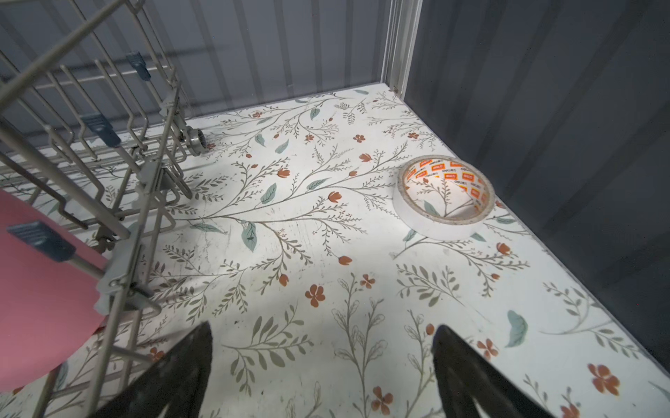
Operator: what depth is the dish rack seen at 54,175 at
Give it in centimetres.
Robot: 10
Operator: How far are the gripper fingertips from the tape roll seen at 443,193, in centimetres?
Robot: 22
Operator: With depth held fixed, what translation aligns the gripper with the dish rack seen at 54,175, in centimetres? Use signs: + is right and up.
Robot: [-12, +5]
